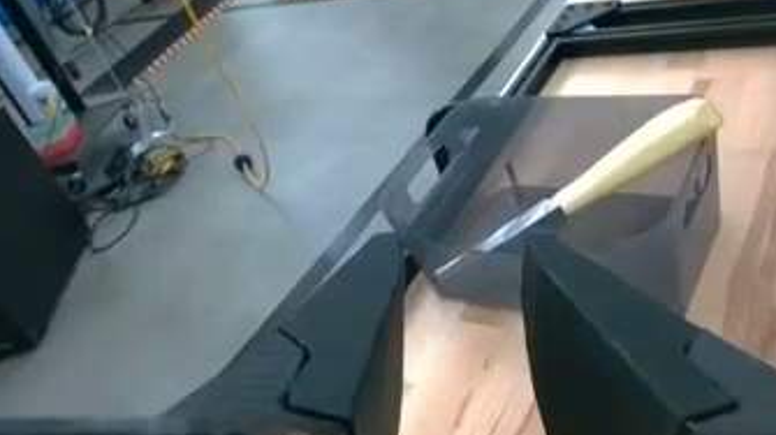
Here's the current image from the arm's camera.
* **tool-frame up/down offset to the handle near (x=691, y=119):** down by 3 in
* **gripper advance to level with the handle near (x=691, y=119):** 13 in
